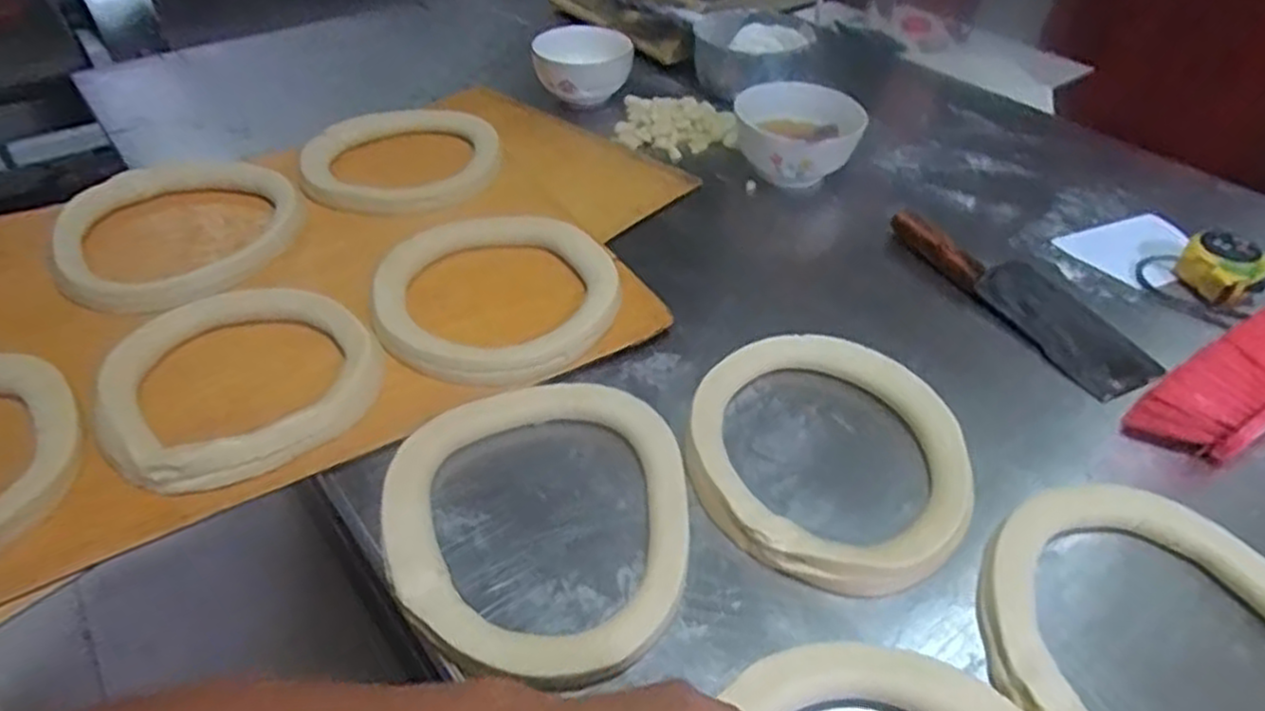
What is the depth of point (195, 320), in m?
0.60
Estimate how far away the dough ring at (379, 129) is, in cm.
88.8
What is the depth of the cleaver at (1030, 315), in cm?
74.3
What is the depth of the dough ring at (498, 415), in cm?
52.5
